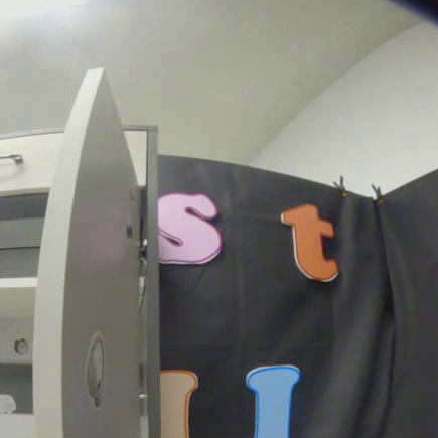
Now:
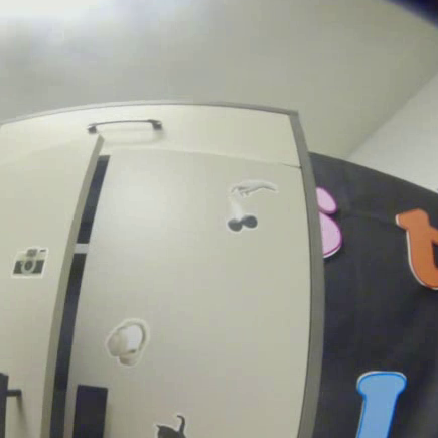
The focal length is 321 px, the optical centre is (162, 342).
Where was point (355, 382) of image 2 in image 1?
[244, 378]
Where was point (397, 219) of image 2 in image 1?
[282, 216]
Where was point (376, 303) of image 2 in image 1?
[259, 301]
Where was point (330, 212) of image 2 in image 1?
[210, 218]
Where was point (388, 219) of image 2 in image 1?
[273, 217]
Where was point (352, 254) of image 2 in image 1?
[233, 256]
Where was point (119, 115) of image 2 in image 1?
out of view
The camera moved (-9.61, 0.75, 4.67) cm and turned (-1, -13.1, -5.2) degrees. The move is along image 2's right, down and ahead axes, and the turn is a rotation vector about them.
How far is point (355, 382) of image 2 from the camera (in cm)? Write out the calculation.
Same point in image 1: (244, 378)
Lens distortion: too large to triangulate
Estimated depth ~ 67.6 cm
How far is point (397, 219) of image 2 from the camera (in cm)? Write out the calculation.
Same point in image 1: (282, 216)
Lens distortion: too large to triangulate
Estimated depth ~ 66.3 cm
